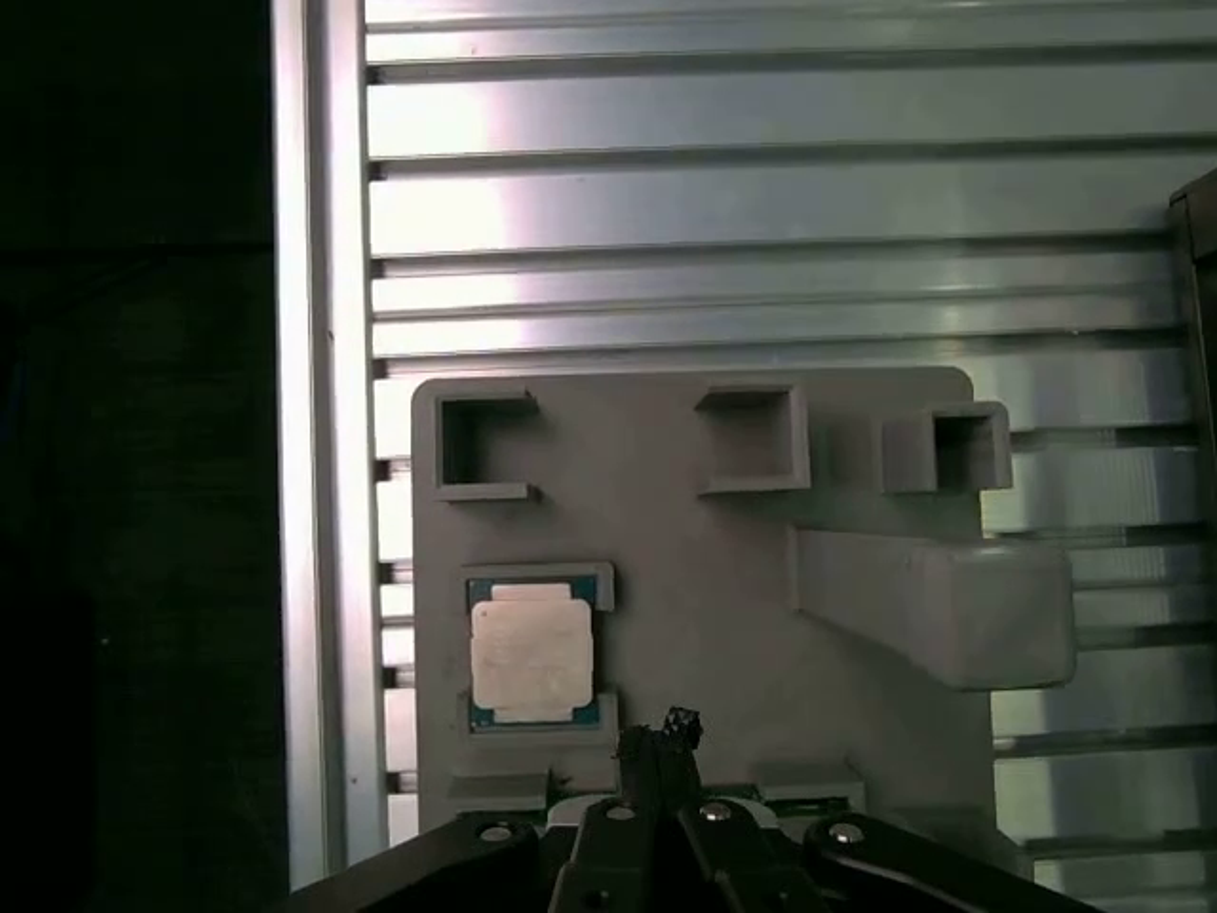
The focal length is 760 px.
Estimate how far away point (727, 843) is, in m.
0.104
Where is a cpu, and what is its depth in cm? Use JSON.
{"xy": [531, 651], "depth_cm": 26.9}
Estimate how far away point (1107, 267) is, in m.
0.303
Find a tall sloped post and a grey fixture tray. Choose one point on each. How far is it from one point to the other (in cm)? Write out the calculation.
Tall sloped post: pixel (932, 602), depth ≈ 15.2 cm
Grey fixture tray: pixel (723, 438), depth ≈ 28.8 cm
Offset across the image ≈ 4.4 cm
Depth offset = 28.8 − 15.2 = 13.6 cm
Distance = √(offset across the image² + depth offset²) = √(4.4² + 13.6²) = 14.3 cm
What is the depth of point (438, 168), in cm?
30.2
